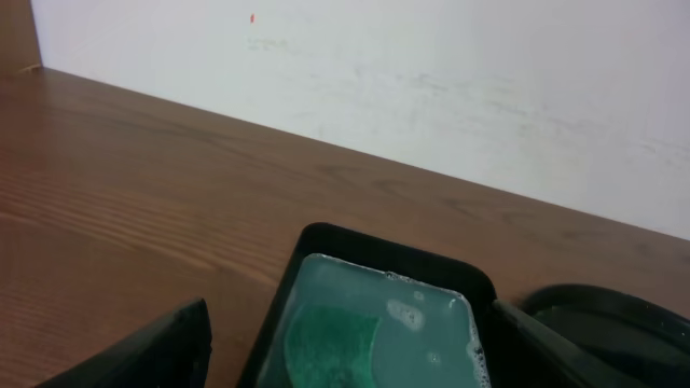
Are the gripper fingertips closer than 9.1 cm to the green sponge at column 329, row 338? no
